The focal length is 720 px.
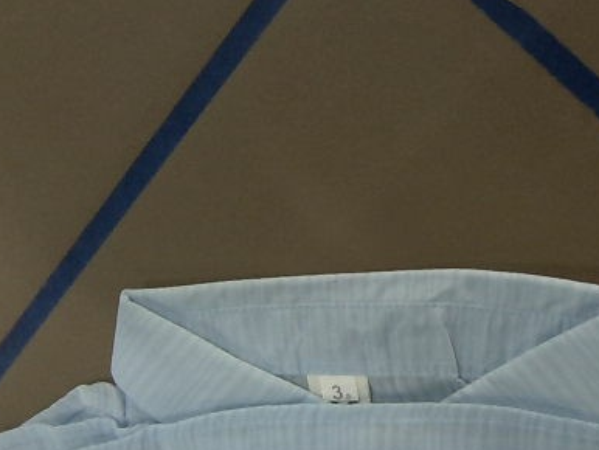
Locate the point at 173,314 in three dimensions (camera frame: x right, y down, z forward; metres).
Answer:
(-0.052, 0.037, 0.302)

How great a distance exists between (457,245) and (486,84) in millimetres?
60

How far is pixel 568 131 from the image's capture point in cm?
24.7

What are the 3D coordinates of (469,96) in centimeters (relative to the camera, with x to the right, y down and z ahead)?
(6.1, -4.6, 25.5)

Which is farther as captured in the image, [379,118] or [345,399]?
[345,399]

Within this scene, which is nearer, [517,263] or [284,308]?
[517,263]

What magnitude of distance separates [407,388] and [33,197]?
0.175 meters

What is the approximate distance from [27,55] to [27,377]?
141 millimetres

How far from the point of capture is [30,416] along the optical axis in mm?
333

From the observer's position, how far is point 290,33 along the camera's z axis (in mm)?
270

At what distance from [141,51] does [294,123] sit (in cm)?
6.7

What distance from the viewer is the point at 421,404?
10.97 inches

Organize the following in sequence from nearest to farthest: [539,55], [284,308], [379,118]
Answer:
[539,55], [379,118], [284,308]

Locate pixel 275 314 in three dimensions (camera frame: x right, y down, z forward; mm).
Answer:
(-10, 36, 289)

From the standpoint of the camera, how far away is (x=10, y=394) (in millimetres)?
334

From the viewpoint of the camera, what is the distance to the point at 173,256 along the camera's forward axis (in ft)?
0.981

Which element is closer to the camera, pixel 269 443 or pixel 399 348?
pixel 399 348

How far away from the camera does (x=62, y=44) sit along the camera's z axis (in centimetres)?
29.7

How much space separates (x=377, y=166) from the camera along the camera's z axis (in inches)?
10.59

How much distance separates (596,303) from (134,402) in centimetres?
19.6

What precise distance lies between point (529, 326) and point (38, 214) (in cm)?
20.7

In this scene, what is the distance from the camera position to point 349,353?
0.283m

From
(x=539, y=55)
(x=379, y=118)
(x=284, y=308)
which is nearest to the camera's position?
(x=539, y=55)
